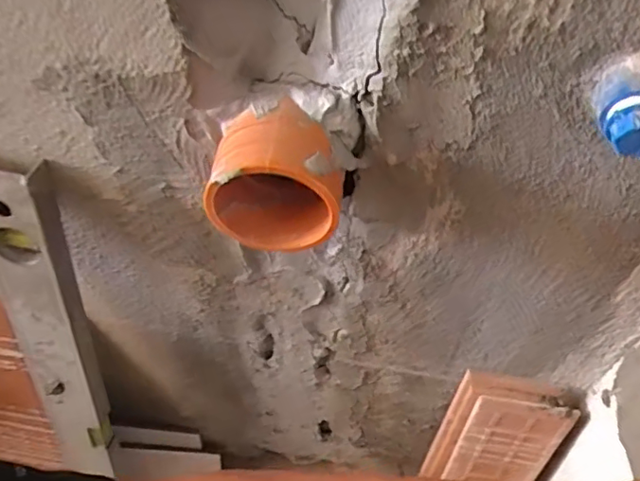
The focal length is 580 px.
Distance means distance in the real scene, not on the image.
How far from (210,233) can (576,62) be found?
0.781ft

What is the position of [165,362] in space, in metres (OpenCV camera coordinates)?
(-0.155, 0.122, 0.576)

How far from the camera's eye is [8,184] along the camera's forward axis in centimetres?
34.0

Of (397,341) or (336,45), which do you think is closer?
(336,45)

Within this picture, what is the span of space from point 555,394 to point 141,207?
1.159 ft

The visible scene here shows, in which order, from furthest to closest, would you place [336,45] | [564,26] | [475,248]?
[475,248], [336,45], [564,26]

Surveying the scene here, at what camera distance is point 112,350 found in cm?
58.3

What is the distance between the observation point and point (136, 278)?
1.469 feet

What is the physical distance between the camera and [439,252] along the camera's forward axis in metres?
0.36

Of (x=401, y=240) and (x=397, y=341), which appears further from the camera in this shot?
(x=397, y=341)

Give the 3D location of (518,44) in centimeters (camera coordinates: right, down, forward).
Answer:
(8.2, -8.1, 23.7)

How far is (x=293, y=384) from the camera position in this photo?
568 millimetres

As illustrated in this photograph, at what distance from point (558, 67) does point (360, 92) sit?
8.7 cm

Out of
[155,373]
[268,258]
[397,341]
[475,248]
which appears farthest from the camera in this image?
[155,373]

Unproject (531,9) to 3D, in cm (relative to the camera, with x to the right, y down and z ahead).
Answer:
(8.3, -9.0, 22.6)

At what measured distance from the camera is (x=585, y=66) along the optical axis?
9.49 inches

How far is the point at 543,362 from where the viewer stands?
442 millimetres

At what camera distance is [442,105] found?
0.27 metres

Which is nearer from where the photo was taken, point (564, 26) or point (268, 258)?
point (564, 26)

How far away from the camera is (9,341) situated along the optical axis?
54.1 cm

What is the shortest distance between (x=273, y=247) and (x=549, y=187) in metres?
0.15

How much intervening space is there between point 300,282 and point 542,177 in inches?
7.32

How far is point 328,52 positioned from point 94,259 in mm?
264
